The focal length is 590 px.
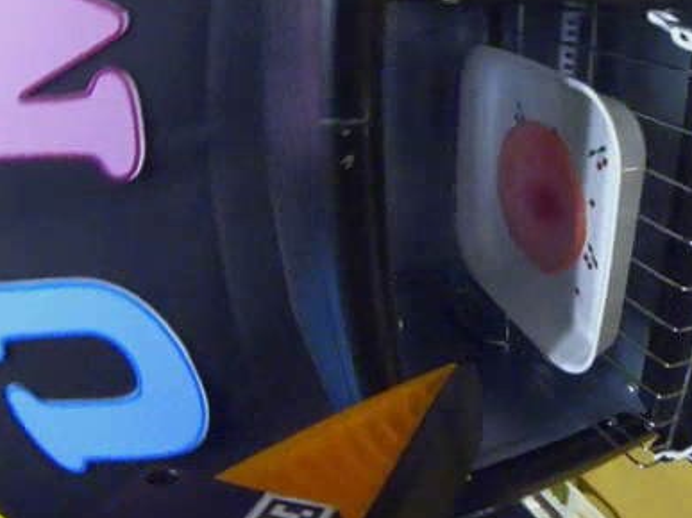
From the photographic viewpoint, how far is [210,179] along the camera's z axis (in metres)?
0.609

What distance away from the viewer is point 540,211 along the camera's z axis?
0.880 ft

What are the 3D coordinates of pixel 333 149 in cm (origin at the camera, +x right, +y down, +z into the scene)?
(-0.4, -3.4, 16.1)

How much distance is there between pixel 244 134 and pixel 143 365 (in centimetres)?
34.2

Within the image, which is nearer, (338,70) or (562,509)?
(338,70)

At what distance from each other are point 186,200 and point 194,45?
0.177m

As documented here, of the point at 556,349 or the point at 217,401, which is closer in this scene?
the point at 556,349

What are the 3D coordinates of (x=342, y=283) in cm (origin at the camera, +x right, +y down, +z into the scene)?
(-0.1, 0.9, 18.6)

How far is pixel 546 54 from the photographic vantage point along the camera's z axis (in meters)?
0.277

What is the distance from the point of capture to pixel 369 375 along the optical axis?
20.7 cm

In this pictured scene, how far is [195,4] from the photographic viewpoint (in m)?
0.525

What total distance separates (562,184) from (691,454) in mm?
243

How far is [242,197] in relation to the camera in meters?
0.624

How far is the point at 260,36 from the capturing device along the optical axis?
54.9 centimetres

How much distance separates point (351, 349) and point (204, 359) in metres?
0.543

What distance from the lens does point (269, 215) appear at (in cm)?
63.4

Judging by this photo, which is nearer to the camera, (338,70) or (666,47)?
(338,70)

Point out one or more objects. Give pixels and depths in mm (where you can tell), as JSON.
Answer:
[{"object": "wire rack", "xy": [687, 220]}, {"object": "white square plate", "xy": [553, 281], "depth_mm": 274}]
